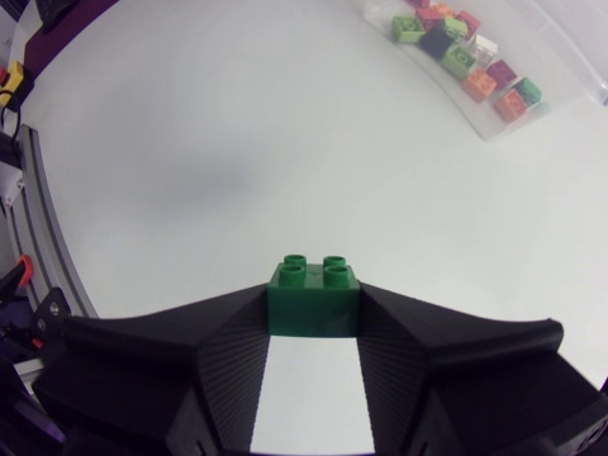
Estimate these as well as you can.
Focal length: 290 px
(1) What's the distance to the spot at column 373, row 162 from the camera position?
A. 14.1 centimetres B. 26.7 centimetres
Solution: B. 26.7 centimetres
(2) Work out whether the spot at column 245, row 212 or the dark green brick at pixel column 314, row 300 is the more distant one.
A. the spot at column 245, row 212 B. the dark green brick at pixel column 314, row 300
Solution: A. the spot at column 245, row 212
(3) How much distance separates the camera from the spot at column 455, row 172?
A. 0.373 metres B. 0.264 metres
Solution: B. 0.264 metres
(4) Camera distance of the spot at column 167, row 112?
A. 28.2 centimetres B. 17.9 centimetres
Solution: A. 28.2 centimetres
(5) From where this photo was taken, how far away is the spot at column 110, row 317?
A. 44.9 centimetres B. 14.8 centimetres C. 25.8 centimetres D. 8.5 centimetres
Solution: C. 25.8 centimetres
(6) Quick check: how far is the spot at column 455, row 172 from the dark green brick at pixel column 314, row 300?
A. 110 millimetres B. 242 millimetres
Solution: B. 242 millimetres
